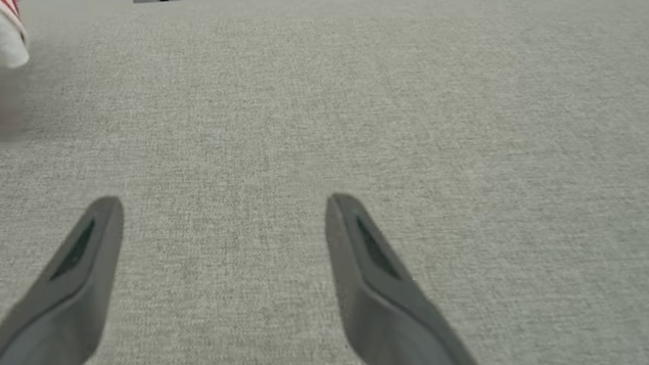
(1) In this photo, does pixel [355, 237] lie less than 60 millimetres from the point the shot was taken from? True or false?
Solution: false
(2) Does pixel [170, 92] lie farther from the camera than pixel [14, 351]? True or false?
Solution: true
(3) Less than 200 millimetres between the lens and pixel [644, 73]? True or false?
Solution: false
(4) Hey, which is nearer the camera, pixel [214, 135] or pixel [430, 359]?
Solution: Looks like pixel [430, 359].
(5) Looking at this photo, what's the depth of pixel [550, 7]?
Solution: Somewhere near 360 millimetres.
